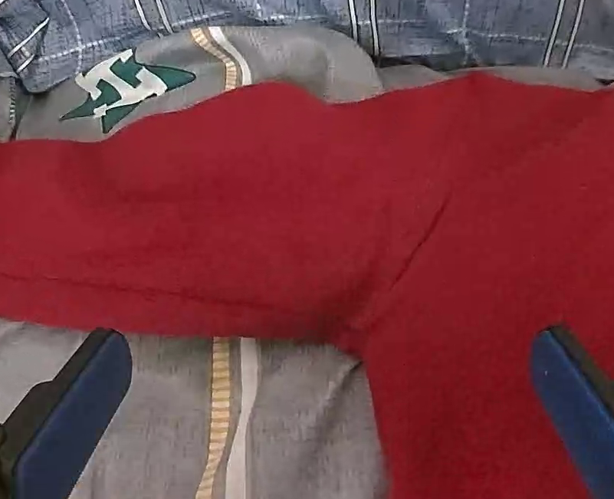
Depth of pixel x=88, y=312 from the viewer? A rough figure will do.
167 millimeters
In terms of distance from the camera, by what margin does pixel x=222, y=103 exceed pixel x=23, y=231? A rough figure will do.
34 millimeters
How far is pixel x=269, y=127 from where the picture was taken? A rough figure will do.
210 millimeters
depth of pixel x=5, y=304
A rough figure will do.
177 millimeters
